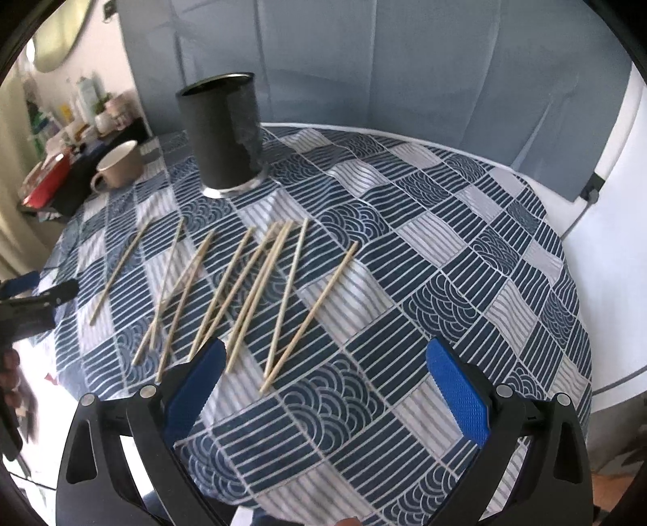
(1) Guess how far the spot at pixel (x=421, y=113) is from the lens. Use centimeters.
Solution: 38.1 cm.
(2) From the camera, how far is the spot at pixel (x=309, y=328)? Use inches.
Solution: 9.2 in.
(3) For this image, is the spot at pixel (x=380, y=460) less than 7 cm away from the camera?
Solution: No.
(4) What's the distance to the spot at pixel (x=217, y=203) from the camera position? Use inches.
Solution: 13.0 in.
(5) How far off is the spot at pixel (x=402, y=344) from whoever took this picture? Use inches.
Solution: 8.9 in.
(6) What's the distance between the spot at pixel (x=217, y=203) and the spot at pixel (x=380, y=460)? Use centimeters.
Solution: 37.0 cm.
